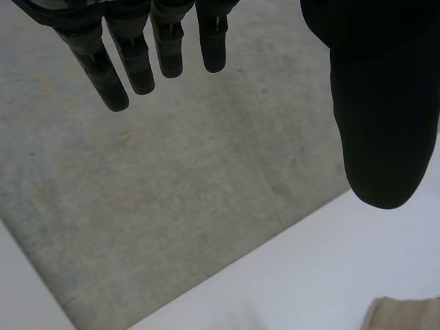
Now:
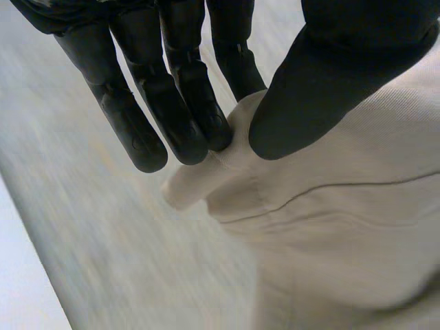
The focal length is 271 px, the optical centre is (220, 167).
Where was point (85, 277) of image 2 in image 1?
[31, 205]
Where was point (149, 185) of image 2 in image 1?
[97, 120]
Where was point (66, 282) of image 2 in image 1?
[11, 209]
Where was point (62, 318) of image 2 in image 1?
[9, 241]
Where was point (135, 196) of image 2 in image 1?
[82, 130]
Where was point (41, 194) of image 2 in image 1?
out of view
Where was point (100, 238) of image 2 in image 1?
[45, 169]
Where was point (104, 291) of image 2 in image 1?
[52, 218]
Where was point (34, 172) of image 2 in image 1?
out of view
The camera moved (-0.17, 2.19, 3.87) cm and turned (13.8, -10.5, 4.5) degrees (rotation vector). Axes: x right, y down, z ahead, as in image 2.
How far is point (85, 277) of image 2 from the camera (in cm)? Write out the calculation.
Same point in image 1: (31, 205)
Lens distortion: small
With the camera's turn undone = (31, 205) rotated by (-13.8, 10.5, -4.5) degrees = (93, 280)
Disparity in x = 93 - 85 = 8 px, too small to triangulate
Estimated depth ≈ 58.5 cm
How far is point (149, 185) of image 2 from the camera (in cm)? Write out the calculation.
Same point in image 1: (97, 120)
Lens distortion: small
With the camera's turn undone = (97, 120) rotated by (-13.8, 10.5, -4.5) degrees = (153, 194)
Disparity in y = 194 - 185 = 9 px, too small to triangulate
Estimated depth ≈ 62.4 cm
